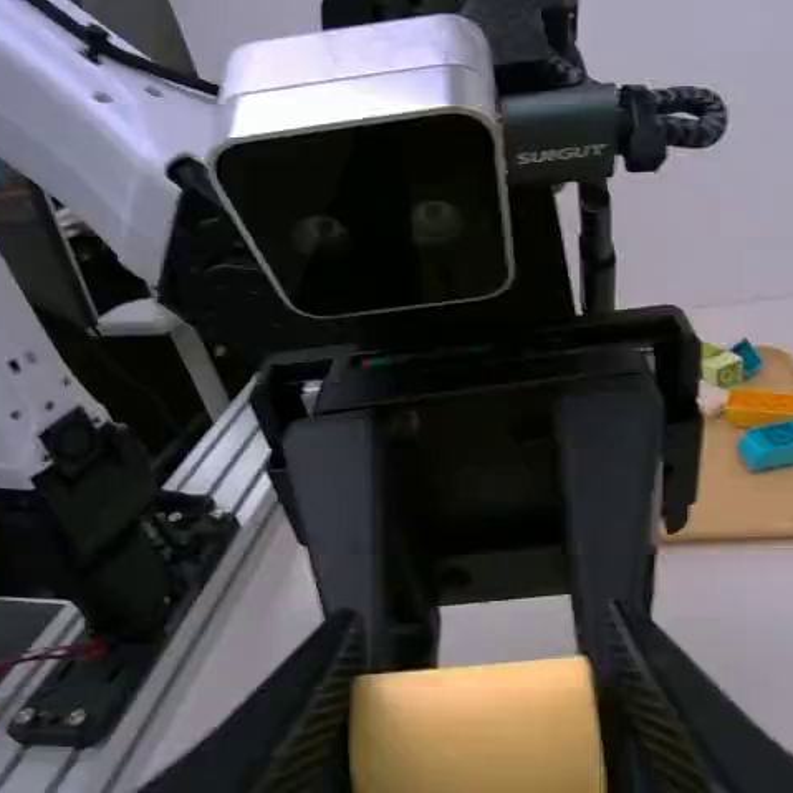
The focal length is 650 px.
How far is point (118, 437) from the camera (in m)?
0.414
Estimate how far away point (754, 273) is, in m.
0.775
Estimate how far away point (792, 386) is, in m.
0.622
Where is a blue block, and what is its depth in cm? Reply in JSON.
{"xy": [785, 444], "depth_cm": 52.6}
